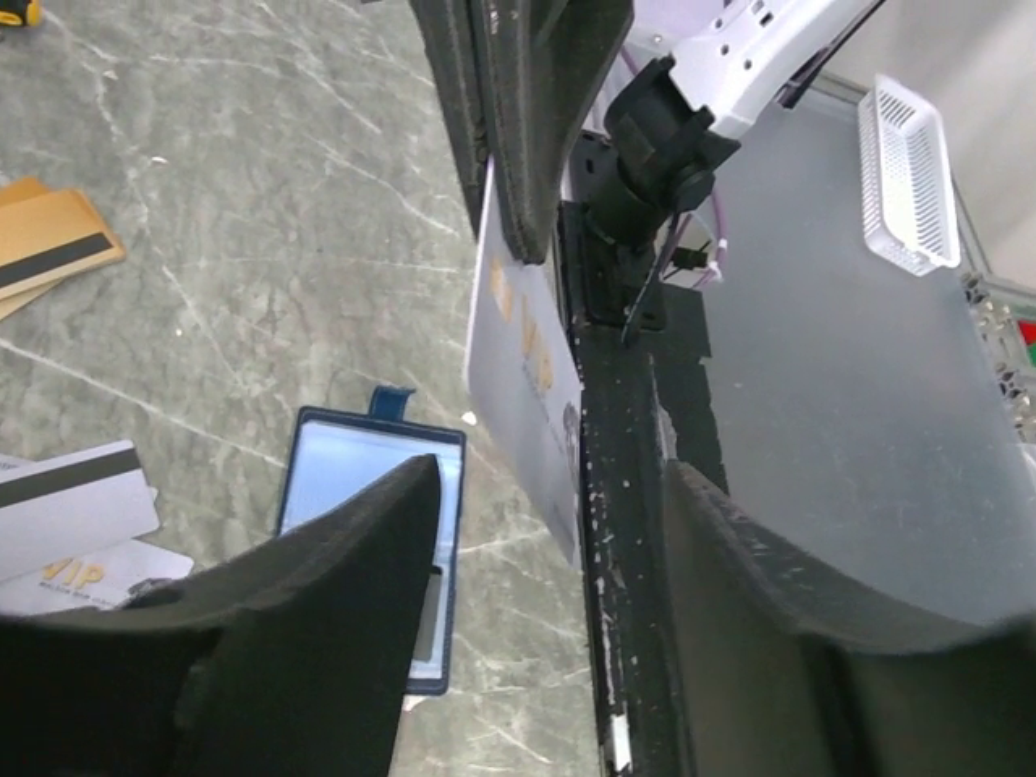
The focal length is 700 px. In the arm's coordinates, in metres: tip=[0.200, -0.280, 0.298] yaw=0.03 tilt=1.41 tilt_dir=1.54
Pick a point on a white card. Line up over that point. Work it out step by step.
White card: pixel (52, 510)
Where the gripper would land: (549, 474)
Offset right in the picture: about -0.165 m
Offset up in the picture: about 0.058 m (measured parallel to the ground, though from here the point appears below the landing spot)
Picture right, in the arm's axes = (cos(yaw), sin(yaw)) = (cos(0.03), sin(0.03)) = (1.000, 0.030)
Picture up, in the arm's axes = (-sin(yaw), cos(yaw)) = (-0.030, 1.000)
Move = offset right * picture right + offset up * picture up = -0.165 * (1.000, 0.030) + 0.058 * (-0.030, 1.000) = (-0.167, 0.053) m
New position = tip + move = (0.200, -0.280) + (-0.167, 0.053) = (0.033, -0.227) m
Distance to move = sqrt((-0.167)^2 + 0.053^2) = 0.175 m
Lined up to begin with (within 0.02 m)? 0.175 >= 0.02, so no
